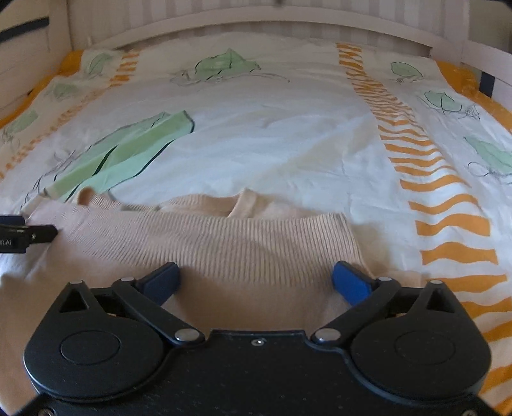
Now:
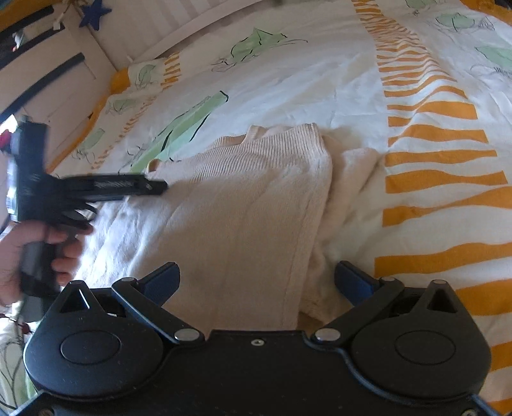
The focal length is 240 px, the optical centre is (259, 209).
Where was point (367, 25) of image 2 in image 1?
[353, 81]
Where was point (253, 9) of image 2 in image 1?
[233, 28]
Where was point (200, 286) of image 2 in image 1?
out of view
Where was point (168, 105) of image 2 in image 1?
[112, 108]
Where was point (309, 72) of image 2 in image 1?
[304, 124]
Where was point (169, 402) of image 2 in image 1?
on the gripper
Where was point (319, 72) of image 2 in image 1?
[317, 129]
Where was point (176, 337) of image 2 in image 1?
on the gripper
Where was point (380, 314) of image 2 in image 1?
on the gripper
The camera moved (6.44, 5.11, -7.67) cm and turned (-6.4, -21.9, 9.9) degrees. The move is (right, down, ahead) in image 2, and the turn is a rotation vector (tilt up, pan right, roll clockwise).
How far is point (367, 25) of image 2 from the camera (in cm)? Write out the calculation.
In image 1: (353, 81)
Lens distortion: too large to triangulate
Depth: about 44.6 cm
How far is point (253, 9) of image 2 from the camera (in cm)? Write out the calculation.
In image 1: (233, 28)
Lens distortion: too large to triangulate
Depth: about 74.9 cm
